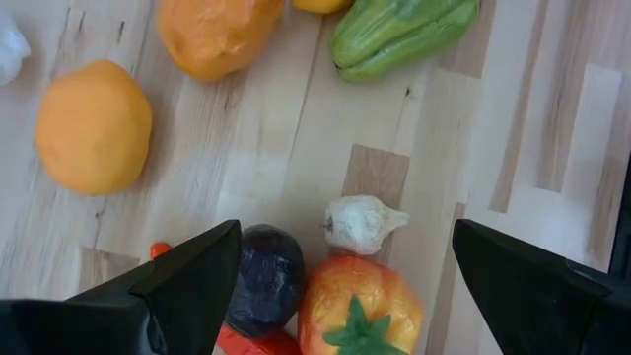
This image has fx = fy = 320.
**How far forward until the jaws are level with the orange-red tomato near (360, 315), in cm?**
4.6

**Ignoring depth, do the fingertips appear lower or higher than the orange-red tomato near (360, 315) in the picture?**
higher

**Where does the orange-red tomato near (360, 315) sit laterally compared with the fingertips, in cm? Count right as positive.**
1.3

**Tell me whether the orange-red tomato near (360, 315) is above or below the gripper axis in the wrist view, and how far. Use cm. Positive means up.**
-7.6

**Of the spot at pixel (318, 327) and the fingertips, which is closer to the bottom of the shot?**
the spot at pixel (318, 327)

